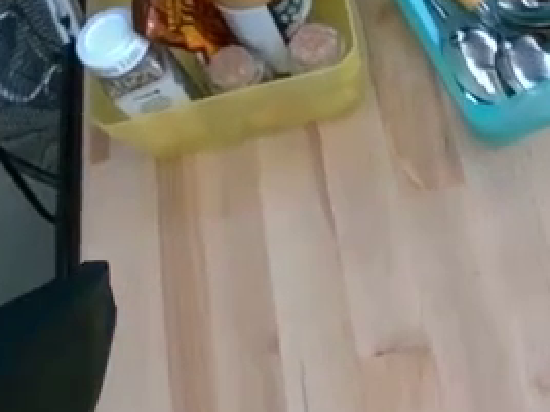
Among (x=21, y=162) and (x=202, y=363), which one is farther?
(x=21, y=162)

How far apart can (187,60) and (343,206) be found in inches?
6.22

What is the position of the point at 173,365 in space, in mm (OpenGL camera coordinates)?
(-64, -101, -432)

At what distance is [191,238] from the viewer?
1.521 feet

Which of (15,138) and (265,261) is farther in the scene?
(15,138)

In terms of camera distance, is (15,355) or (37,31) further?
(37,31)

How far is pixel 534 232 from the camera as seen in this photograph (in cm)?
39.1

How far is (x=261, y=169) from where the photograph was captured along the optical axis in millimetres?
468

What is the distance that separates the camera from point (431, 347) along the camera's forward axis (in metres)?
0.386

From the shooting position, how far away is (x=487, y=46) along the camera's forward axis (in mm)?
433

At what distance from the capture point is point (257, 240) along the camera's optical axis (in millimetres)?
447

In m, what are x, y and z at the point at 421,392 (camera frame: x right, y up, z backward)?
(0.083, -0.105, -0.378)

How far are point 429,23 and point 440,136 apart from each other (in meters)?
0.084

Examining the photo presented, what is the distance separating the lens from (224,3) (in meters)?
0.408

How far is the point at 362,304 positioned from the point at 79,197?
0.234 meters

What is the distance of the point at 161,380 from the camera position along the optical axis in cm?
43.1

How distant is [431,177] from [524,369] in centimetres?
12.9

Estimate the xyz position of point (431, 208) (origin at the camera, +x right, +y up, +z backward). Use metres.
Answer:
(0.098, -0.001, -0.417)

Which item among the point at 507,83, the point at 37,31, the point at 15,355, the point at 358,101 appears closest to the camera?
the point at 15,355

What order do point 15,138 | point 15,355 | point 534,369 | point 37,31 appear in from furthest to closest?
point 15,138 → point 37,31 → point 534,369 → point 15,355

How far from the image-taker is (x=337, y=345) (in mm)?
404

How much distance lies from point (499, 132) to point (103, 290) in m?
0.340

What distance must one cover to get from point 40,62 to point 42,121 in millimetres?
131
